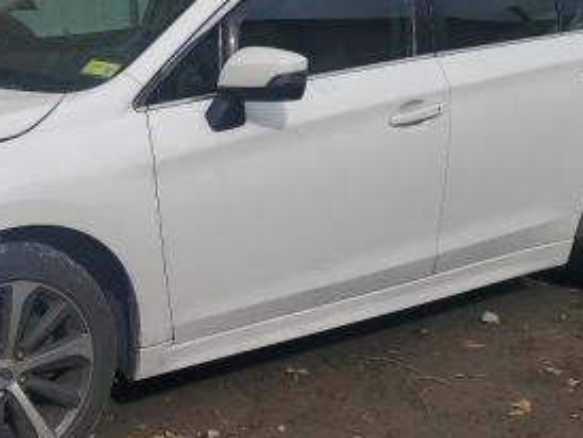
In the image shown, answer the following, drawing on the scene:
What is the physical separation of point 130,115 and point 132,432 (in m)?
1.06

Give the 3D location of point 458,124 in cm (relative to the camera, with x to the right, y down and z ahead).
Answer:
(60, -34, 425)

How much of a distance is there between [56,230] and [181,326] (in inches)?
22.6

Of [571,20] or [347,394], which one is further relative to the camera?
[571,20]

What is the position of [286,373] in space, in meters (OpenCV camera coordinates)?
(-0.02, 0.57, 4.25)

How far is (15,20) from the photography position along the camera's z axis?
166 inches

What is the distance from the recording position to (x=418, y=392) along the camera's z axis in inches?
163

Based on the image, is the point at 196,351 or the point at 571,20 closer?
the point at 196,351

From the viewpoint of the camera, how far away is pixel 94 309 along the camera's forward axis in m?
3.36

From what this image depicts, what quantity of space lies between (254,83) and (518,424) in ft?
4.79

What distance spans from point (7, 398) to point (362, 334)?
1812 millimetres

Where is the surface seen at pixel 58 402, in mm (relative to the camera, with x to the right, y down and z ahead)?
(-696, 552, 3368)

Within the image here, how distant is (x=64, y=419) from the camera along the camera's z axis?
3.39 metres

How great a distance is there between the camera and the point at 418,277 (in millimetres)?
4298

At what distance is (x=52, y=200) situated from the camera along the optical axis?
126 inches

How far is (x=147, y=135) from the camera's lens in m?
3.44

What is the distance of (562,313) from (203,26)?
7.21 ft

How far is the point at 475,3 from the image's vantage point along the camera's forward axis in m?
4.49

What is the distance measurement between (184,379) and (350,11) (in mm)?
1444

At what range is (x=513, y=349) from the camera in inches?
180
